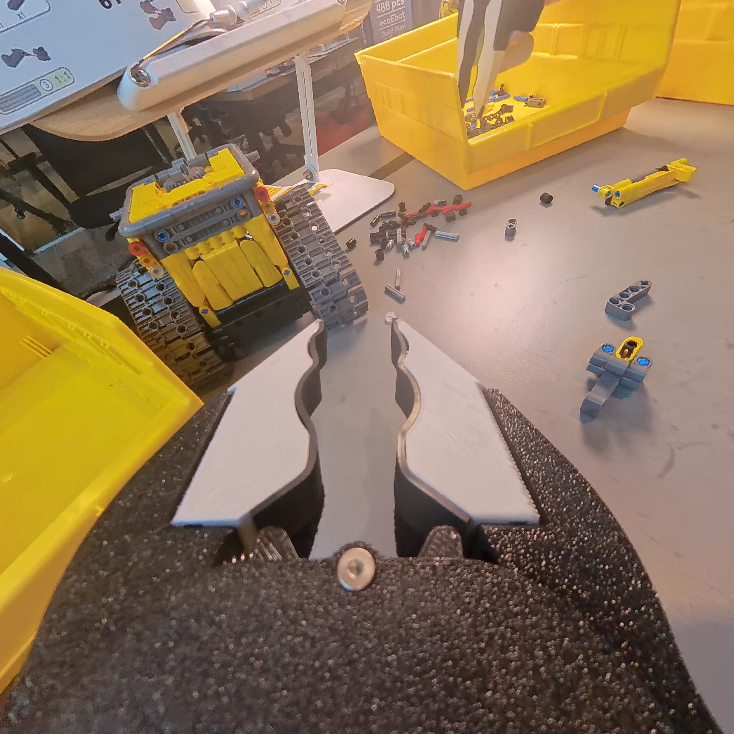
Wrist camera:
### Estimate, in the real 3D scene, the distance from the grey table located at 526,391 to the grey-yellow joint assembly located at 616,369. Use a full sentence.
The distance from the grey table located at 526,391 to the grey-yellow joint assembly located at 616,369 is 4.4 cm.

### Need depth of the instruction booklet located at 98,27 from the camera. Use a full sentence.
Along the camera's viewing axis, the instruction booklet located at 98,27 is 20.4 cm out.

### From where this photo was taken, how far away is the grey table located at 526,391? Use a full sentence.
The grey table located at 526,391 has a depth from the camera of 19.3 cm.

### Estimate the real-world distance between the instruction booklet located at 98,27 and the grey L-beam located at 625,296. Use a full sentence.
The distance of the instruction booklet located at 98,27 from the grey L-beam located at 625,296 is about 37.6 cm.

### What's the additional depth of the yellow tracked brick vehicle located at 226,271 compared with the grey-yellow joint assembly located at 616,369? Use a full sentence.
Taking the grey-yellow joint assembly located at 616,369 as the reference, the yellow tracked brick vehicle located at 226,271 is farther away by 5.7 cm.

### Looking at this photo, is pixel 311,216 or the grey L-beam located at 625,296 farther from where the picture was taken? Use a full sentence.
Looking at pixel 311,216 and the grey L-beam located at 625,296, the one further back is pixel 311,216.

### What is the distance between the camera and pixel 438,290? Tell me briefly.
The distance from the camera to pixel 438,290 is 26.3 cm.

